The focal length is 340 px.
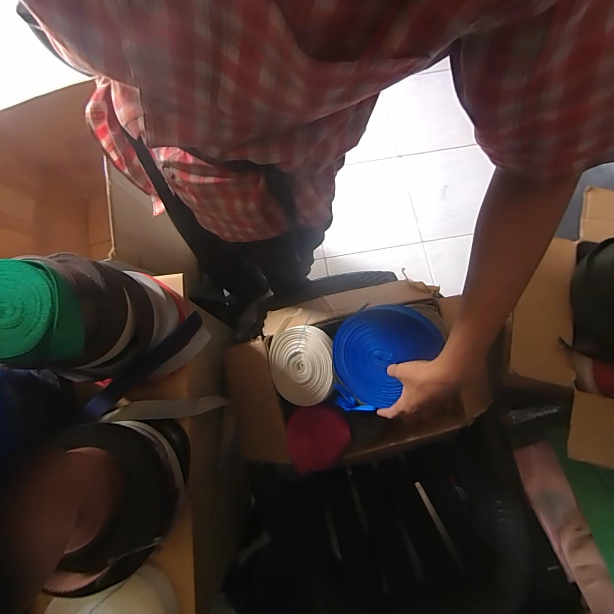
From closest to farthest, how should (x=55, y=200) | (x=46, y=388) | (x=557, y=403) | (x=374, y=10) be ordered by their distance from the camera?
(x=374, y=10) < (x=46, y=388) < (x=557, y=403) < (x=55, y=200)

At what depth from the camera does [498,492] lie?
25.53 inches

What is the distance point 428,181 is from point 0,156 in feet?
4.607

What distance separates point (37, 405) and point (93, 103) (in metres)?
0.359

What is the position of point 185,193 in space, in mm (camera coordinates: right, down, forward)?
(-150, -140, 417)

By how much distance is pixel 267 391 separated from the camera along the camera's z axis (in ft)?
2.275

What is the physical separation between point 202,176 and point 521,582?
720 mm

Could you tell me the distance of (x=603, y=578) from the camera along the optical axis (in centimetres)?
54.9

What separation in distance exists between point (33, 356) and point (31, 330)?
2.3 cm

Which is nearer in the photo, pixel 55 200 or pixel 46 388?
pixel 46 388

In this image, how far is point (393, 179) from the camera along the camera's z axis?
56.78 inches

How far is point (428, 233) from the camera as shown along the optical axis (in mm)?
1369

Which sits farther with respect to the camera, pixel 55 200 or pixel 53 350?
pixel 55 200

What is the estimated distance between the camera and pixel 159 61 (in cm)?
22.4

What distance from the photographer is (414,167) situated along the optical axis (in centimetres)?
143.7

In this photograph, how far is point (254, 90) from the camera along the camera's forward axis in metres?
0.228

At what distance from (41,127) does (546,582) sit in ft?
5.177

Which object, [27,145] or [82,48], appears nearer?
[82,48]

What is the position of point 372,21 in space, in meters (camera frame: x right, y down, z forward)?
(0.034, -0.147, 0.175)

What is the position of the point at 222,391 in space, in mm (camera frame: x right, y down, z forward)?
(-192, 193, 771)

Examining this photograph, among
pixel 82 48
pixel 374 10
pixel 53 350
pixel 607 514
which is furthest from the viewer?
pixel 607 514

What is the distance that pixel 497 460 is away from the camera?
70.2 centimetres

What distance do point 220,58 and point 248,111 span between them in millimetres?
37
